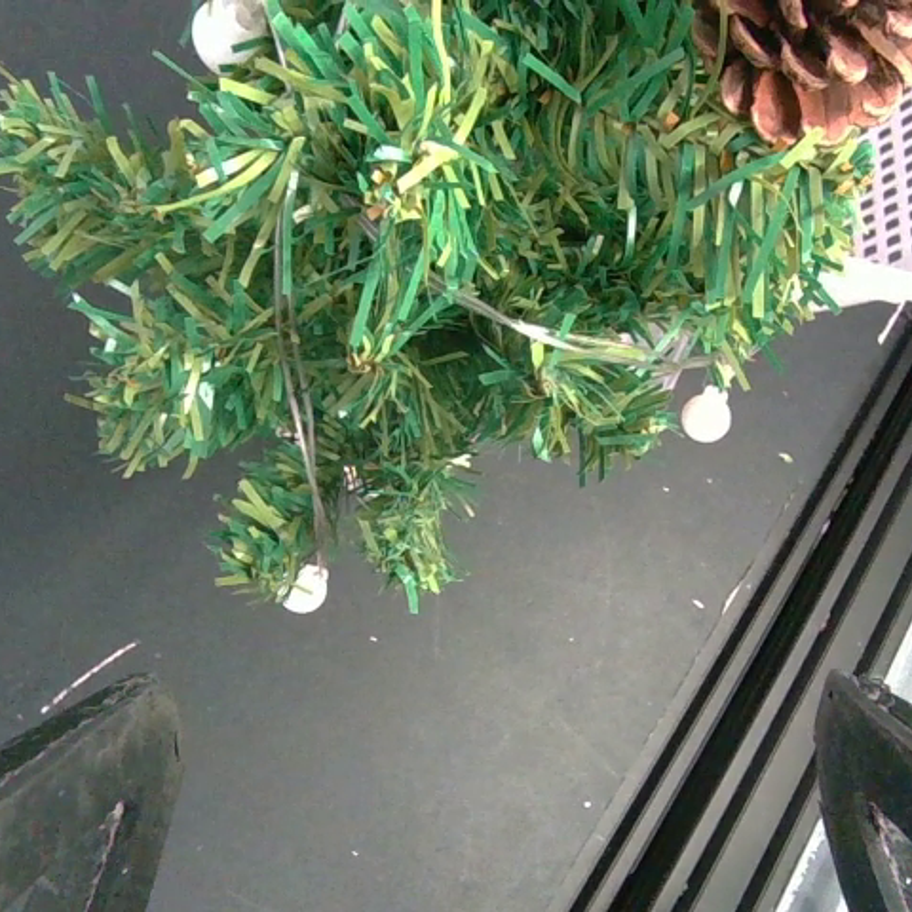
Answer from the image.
how much do we translate the arm in the plane perpendicular to the gripper's axis to target the pine cone seen at x=831, y=65
Answer in centimetres. Use signs: + is left and up. (-4.6, +7.6)
Forward distance along the approach axis, fingertips to the pine cone seen at x=831, y=65 (centimetres)? 4.9
